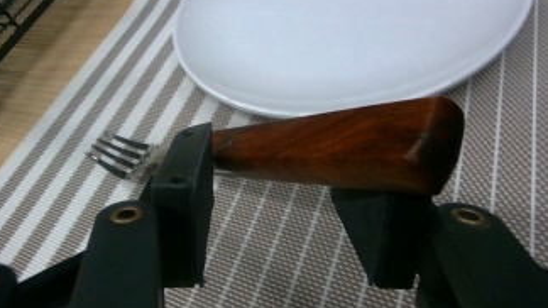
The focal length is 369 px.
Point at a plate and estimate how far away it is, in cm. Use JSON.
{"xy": [352, 12], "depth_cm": 22.3}
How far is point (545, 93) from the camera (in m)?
0.162
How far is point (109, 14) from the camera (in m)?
0.314
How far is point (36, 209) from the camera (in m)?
0.207
